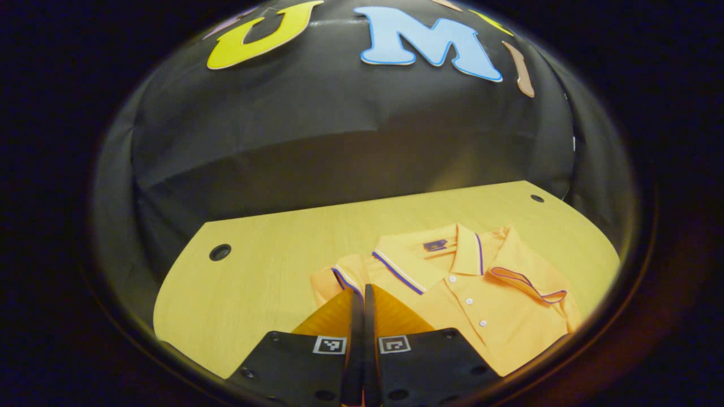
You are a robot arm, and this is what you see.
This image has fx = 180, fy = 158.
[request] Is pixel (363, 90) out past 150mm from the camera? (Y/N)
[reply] Y
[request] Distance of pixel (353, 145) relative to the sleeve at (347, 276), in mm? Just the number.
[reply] 305
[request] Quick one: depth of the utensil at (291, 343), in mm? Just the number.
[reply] not in this picture
